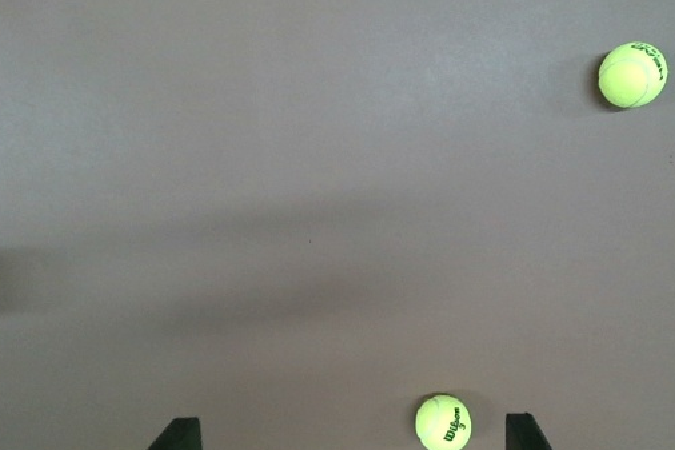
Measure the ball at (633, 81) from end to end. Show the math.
Real size: about 6.6 cm
Edge pixels: (633, 42), (633, 107)
Size in the image = 107 - 42 = 65 px
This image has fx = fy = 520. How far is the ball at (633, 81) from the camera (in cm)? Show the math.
Distance = focal length * real size / size in the image = 520 * 6.6 / 65 = 52.8 cm
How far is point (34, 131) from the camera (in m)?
0.59
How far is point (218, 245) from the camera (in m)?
0.62
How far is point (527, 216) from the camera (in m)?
0.61
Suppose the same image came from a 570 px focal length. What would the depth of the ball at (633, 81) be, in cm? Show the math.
Distance = focal length * real size / size in the image = 570 * 6.6 / 65 = 57.9 cm
